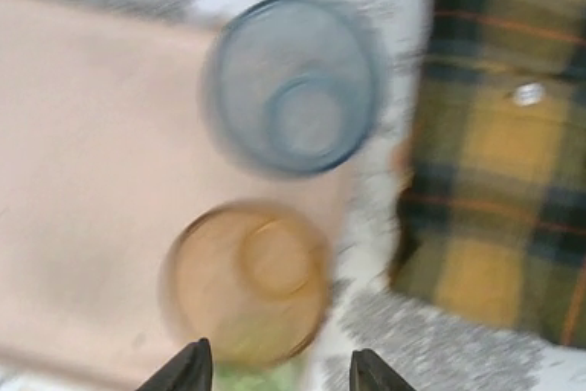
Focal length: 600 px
Someone facing the camera is told to glance toward the pale pink tray located at (31, 158). With 12 o'clock straight ahead, should they glance nearer 9 o'clock or 3 o'clock?
Answer: 3 o'clock.
In which direction, right or left, would the pale pink tray located at (31, 158) travel across the frame if it were brought toward the middle?
Answer: Right.
